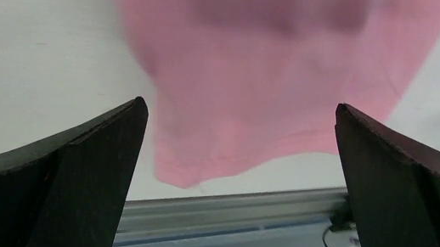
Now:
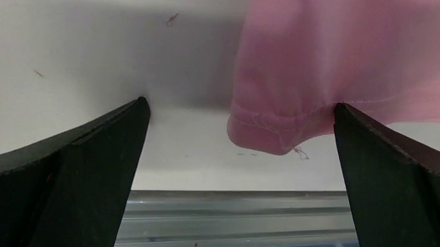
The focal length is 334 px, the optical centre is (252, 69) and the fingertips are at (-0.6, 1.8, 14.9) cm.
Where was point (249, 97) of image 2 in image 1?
[163, 153]
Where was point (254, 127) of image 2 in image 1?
[168, 170]
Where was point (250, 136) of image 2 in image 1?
[167, 174]
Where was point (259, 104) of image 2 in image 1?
[170, 157]
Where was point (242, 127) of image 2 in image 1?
[162, 170]
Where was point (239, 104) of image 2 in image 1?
[157, 156]
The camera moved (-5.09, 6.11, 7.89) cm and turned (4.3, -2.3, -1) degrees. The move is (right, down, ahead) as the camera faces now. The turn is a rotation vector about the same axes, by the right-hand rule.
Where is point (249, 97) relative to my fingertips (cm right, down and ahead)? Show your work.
In image 1: (163, 153)
Lens distortion: small
Without the rotation = (163, 153) rotated by (-4.3, 2.3, 1) degrees = (174, 178)
Parallax in y = 178 − 97 = 81 px
Pixels from centre = 178 − 69 = 109 px
Depth = (focal length × move down − pixels from centre × move ahead) ÷ parallax = (334 × 6.11 − 109 × 7.89) ÷ 81 = (2040.74 − 860.01) ÷ 81 = 1180.73 ÷ 81 = 14.6 cm
Right of the camera = (x − centre x) × depth ÷ focal length = (249 − 252) × 14.6 ÷ 334 = -0.1 cm
Down from the camera = (y − centre y) × depth ÷ focal length = (97 − 69) × 14.6 ÷ 334 = 1.2 cm
From the fingertips = (right, down, depth) − fingertips = (-0.1, 1.2, 14.6) − (-0.6, 1.8, 14.9) = (0.5, -0.6, -0.3) cm
Is that point where the fingertips would close? yes
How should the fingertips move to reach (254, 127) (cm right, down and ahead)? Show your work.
In image 1: (168, 170)
Lens distortion: small
Without the rotation = (168, 170) rotated by (-4.3, 2.3, 1) degrees = (178, 196)
Parallax in x = 178 − 254 = -76 px
Pixels from centre = 178 − 252 = -74 px
Depth = (focal length × move right − pixels from centre × move ahead) ÷ parallax = (334 × (-5.09) − (-74) × 7.89) ÷ (-76) = (-1700.06 − (-583.86)) ÷ (-76) = -1116.2 ÷ (-76) = 14.7 cm
Right of the camera = (x − centre x) × depth ÷ focal length = (254 − 252) × 14.7 ÷ 334 = 0.1 cm
Down from the camera = (y − centre y) × depth ÷ focal length = (127 − 69) × 14.7 ÷ 334 = 2.6 cm
From the fingertips = (right, down, depth) − fingertips = (0.1, 2.6, 14.7) − (-0.6, 1.8, 14.9) = (0.7, 0.8, -0.2) cm
Is that point where the fingertips would close? yes
